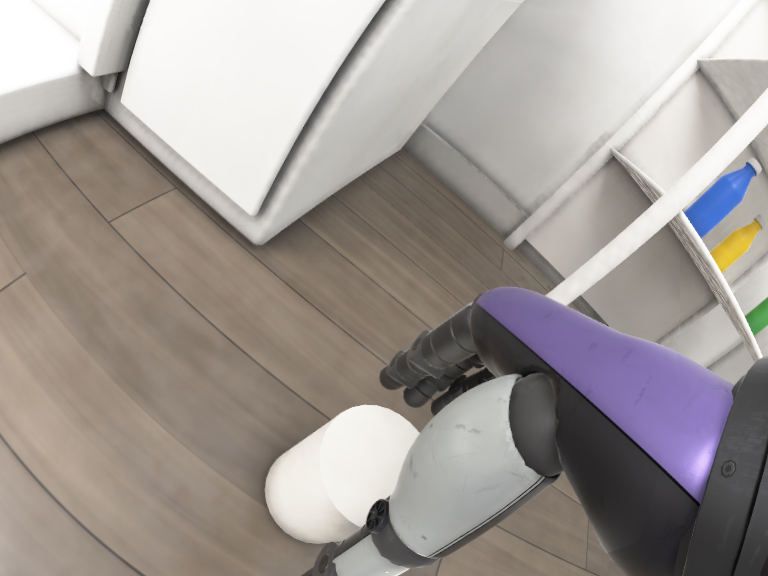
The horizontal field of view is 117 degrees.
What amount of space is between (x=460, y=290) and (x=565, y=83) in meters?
0.622

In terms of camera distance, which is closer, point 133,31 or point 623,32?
point 133,31

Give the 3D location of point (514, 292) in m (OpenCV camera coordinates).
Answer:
(0.066, 0.002, 0.183)

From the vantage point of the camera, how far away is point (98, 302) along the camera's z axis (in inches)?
11.84

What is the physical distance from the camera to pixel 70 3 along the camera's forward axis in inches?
12.92

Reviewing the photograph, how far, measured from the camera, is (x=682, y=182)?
40.6cm

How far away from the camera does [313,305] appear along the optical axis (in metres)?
0.473

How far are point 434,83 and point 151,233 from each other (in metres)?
0.555

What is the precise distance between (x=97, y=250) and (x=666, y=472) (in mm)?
470

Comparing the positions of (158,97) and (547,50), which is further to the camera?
(547,50)

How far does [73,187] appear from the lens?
344 mm

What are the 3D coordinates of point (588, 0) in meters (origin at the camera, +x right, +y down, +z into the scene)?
(0.510, -0.717, 0.648)

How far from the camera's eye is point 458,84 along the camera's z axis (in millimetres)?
888

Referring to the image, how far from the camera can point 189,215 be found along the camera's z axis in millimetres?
437

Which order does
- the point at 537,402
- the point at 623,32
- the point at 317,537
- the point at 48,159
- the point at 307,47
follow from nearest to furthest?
the point at 537,402, the point at 317,537, the point at 307,47, the point at 48,159, the point at 623,32

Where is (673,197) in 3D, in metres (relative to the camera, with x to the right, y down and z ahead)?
(0.414, -0.129, 0.418)

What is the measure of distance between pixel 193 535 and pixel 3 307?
276 mm

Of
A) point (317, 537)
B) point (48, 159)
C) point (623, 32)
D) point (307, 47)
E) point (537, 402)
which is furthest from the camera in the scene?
point (623, 32)

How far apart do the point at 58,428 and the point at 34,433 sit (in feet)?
0.078

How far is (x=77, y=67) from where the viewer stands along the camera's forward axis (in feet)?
1.101

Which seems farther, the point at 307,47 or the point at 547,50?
the point at 547,50

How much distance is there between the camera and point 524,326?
14.8 centimetres

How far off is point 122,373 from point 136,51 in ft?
1.320
